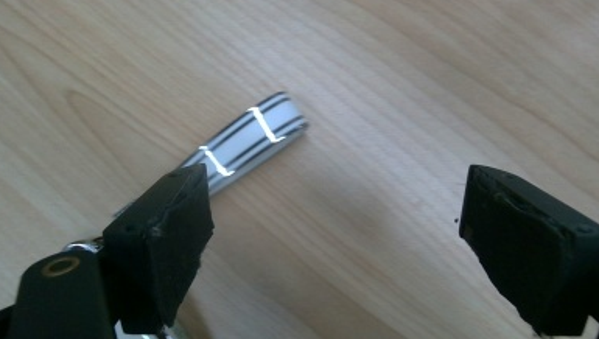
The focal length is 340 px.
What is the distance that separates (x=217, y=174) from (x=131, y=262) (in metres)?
0.069

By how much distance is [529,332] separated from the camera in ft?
0.467

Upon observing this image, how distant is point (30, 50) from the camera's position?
0.155m

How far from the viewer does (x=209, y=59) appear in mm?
153

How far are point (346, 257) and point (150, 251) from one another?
97 millimetres

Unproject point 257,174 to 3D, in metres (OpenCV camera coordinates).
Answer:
(-0.018, 0.002, 0.149)

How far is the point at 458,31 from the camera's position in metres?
0.152

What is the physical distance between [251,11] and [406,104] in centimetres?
8.3

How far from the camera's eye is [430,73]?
151 mm

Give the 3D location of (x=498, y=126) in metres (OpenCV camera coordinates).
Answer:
(0.090, -0.019, 0.149)

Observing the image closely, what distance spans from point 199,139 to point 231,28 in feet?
0.172

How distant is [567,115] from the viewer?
0.148 metres

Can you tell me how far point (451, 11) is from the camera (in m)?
0.153

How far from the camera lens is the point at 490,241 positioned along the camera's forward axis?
0.081 meters

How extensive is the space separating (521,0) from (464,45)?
0.036 m

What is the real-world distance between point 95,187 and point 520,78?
19.6 cm

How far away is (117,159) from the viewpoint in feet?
0.494

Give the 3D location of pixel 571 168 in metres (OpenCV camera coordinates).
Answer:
(0.122, 0.000, 0.147)
